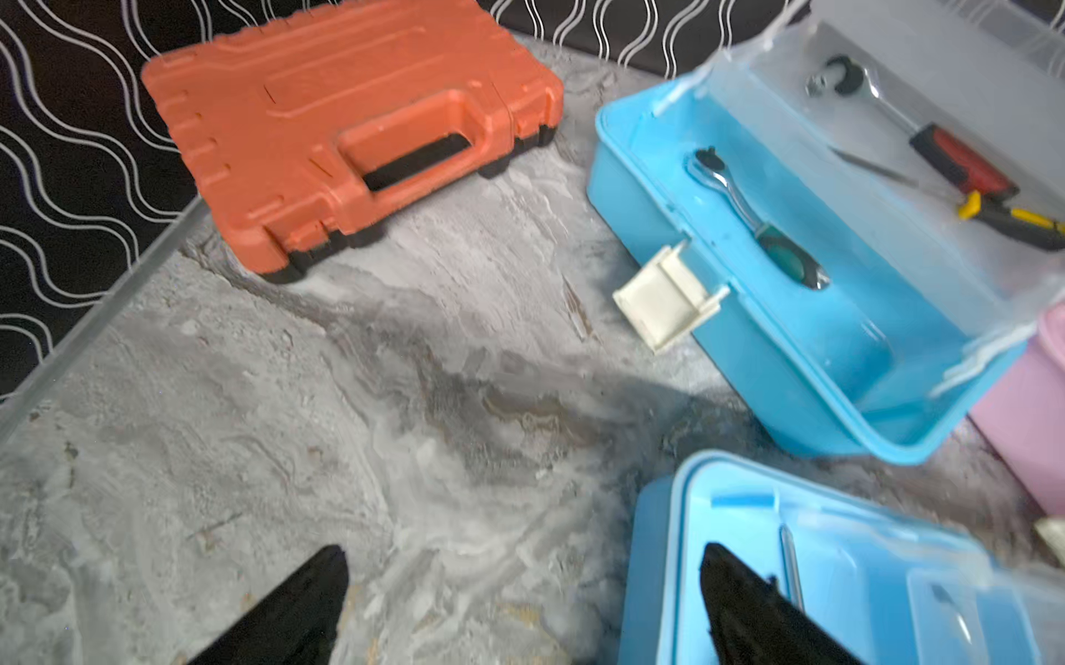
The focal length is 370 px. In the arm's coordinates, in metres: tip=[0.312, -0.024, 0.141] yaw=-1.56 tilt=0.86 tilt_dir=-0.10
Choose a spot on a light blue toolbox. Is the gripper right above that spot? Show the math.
Light blue toolbox: pixel (860, 363)
Going straight down, the gripper lands at: (496, 499)
Offset right in the image ≈ 0.273 m
Offset up in the image ≈ 0.084 m
Image right, in the arm's axes = (cos(yaw), sin(yaw)) = (cos(-1.56), sin(-1.56)) = (0.011, -1.000)
Image up, in the arm's axes = (-sin(yaw), cos(yaw)) = (1.000, 0.011)
Move = offset right × image right + offset up × image up = 0.273 × (0.011, -1.000) + 0.084 × (1.000, 0.011) = (0.087, -0.272) m
New position = tip + move = (0.312, -0.024) + (0.087, -0.272) = (0.399, -0.296) m
Length of the move = √(0.087² + (-0.272)²) = 0.286 m
Lined up (within 0.02 m)? 0.286 ≥ 0.02, so no
